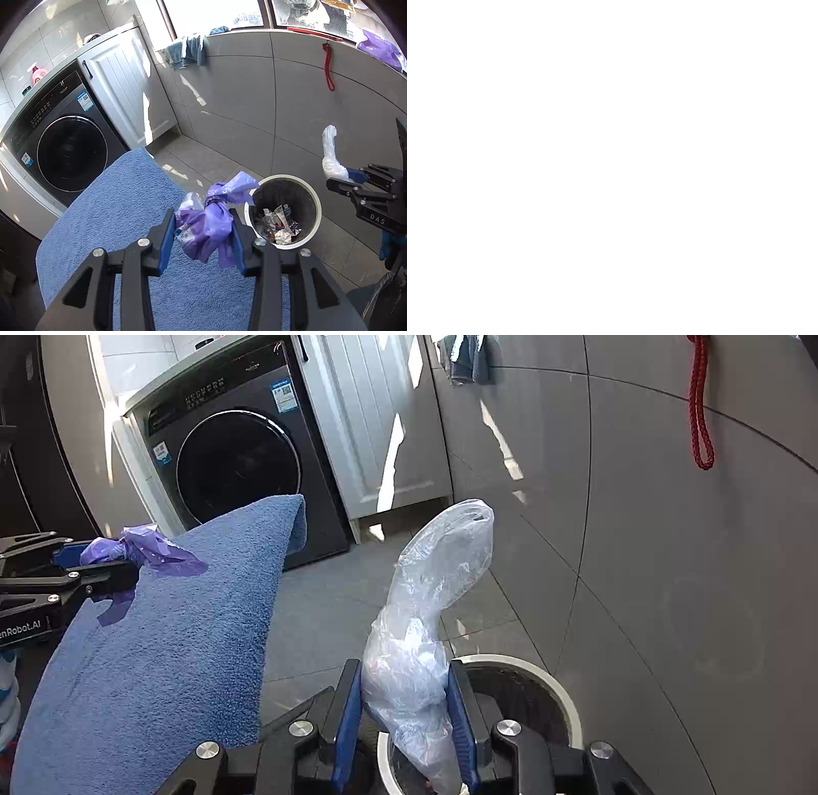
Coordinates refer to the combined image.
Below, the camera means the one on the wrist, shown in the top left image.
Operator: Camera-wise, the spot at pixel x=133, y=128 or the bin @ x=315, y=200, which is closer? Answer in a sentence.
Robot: Of the bin @ x=315, y=200 and the spot at pixel x=133, y=128, the one nearer the lens is the bin @ x=315, y=200.
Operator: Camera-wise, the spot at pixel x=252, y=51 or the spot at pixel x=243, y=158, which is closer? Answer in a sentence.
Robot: Of the spot at pixel x=243, y=158 and the spot at pixel x=252, y=51, the one nearer the lens is the spot at pixel x=252, y=51.
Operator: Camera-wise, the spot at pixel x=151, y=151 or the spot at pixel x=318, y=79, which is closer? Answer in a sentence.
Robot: Of the spot at pixel x=318, y=79 and the spot at pixel x=151, y=151, the one nearer the lens is the spot at pixel x=318, y=79.
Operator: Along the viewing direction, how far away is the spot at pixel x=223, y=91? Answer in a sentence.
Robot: In camera coordinates, the spot at pixel x=223, y=91 has a depth of 58.3 cm.
